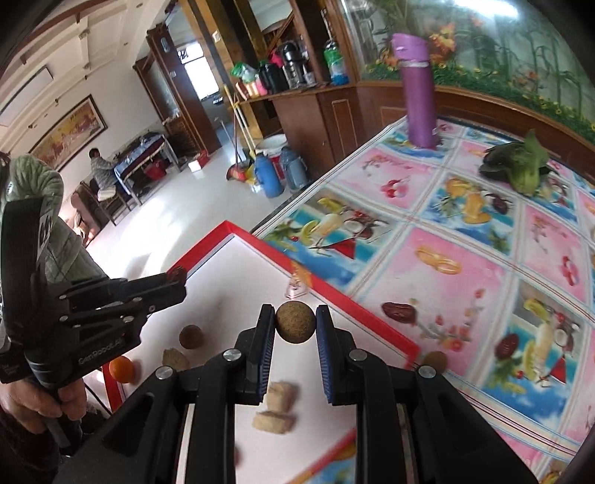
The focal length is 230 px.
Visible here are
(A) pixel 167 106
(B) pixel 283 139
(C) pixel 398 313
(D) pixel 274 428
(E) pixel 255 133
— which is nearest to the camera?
(D) pixel 274 428

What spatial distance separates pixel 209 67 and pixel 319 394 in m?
2.47

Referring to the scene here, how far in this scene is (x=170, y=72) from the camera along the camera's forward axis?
7.187 ft

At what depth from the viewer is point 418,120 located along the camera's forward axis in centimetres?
32.3

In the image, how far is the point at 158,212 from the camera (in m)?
2.40

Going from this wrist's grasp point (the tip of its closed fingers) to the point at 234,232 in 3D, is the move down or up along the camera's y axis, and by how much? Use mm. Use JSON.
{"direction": "up", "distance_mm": 62}

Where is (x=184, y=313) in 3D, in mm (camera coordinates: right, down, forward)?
(-128, 71, 238)

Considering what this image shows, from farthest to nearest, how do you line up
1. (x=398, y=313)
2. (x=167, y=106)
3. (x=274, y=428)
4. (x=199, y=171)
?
(x=167, y=106) → (x=199, y=171) → (x=398, y=313) → (x=274, y=428)

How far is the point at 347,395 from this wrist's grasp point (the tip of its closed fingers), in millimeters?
71

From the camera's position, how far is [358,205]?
293 mm

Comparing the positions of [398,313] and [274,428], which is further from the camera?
[398,313]

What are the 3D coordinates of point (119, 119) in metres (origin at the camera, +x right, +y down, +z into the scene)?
(-3.481, -2.622, 2.978)

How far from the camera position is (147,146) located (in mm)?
2632

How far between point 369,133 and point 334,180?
1202 mm

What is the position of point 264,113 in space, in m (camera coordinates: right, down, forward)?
(-0.268, -1.232, 1.777)

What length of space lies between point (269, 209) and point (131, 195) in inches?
113.12

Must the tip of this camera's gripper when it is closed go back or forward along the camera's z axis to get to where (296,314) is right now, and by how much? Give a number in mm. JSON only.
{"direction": "back", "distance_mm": 20}

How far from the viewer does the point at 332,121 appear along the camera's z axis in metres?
1.25

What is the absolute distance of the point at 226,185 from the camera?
221.0cm

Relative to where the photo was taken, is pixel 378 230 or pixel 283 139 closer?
pixel 378 230

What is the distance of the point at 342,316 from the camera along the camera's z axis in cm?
19.1

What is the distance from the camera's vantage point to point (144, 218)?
246.1 cm

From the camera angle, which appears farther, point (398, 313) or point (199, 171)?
point (199, 171)

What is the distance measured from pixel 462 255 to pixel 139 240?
268.1 centimetres

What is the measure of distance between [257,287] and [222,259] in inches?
2.86

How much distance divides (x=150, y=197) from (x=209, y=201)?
1.64 m

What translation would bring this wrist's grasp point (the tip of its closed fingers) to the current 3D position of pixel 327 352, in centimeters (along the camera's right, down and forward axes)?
(1.1, 0.0, -5.2)
